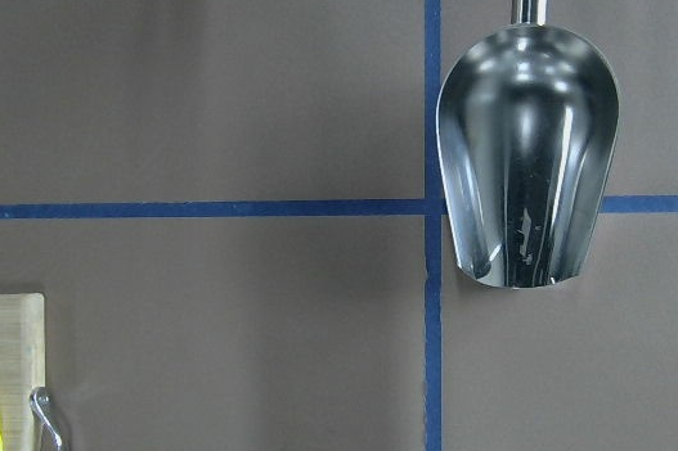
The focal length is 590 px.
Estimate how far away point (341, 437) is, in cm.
36.9
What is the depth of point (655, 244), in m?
0.350
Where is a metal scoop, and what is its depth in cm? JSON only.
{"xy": [528, 103], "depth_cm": 32.7}
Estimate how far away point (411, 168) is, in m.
0.371
